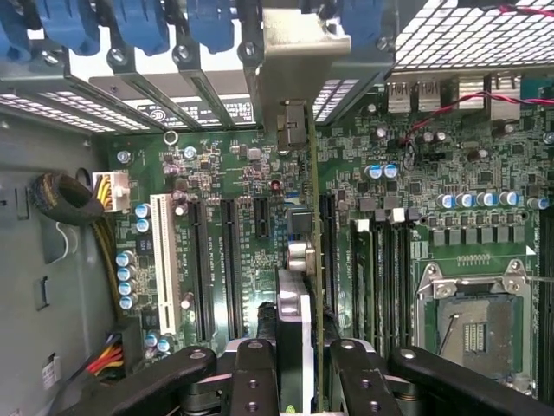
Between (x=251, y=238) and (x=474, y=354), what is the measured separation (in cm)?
16.7

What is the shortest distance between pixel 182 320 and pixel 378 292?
12.8 centimetres

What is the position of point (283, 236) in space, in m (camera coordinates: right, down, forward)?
(0.005, 0.015, 0.218)

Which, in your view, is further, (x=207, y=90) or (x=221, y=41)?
(x=207, y=90)

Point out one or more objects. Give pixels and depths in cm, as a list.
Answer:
- empty processor socket (475, 320): 22.1 cm
- green motherboard (225, 164): 21.5 cm
- gpu (299, 287): 12.9 cm

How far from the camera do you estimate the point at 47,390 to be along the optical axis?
0.524ft

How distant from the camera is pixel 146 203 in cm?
21.5

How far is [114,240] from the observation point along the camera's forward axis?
21.6 centimetres

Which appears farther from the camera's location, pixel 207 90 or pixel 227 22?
pixel 207 90

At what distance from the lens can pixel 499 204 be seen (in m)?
0.218

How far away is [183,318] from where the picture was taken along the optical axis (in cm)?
21.8

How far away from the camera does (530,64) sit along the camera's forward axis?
0.576ft

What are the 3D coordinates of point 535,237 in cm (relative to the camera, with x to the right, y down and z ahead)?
(16.9, 1.7, 22.0)

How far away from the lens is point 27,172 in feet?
0.502

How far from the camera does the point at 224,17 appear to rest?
3.68 inches

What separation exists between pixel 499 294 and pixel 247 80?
0.211 meters

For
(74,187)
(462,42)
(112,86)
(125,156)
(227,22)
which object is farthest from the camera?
(125,156)
